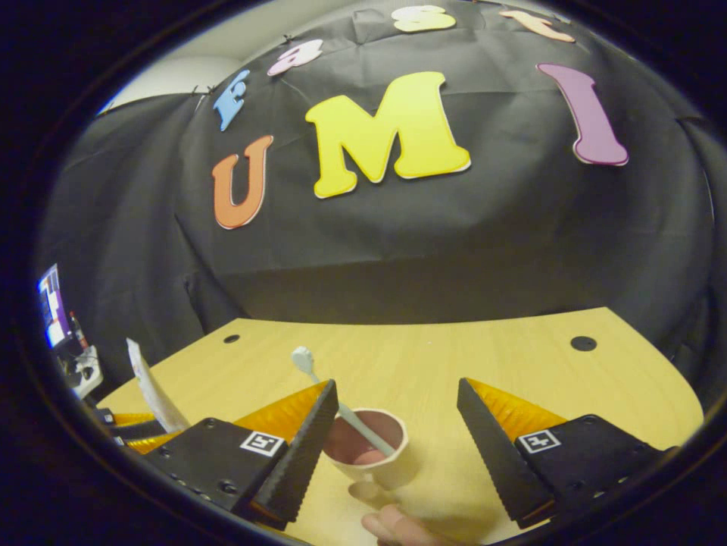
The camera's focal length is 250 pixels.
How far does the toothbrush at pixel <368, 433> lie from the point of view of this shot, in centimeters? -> It's 17.4 centimeters away.
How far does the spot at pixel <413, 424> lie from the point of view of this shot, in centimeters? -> It's 25.2 centimeters away.
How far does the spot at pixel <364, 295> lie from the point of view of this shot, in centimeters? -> It's 55.5 centimeters away.
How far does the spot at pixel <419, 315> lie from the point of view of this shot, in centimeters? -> It's 52.7 centimeters away.
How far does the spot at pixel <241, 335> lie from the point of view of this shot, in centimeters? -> It's 63.7 centimeters away.
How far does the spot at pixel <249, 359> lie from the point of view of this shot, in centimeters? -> It's 49.0 centimeters away.
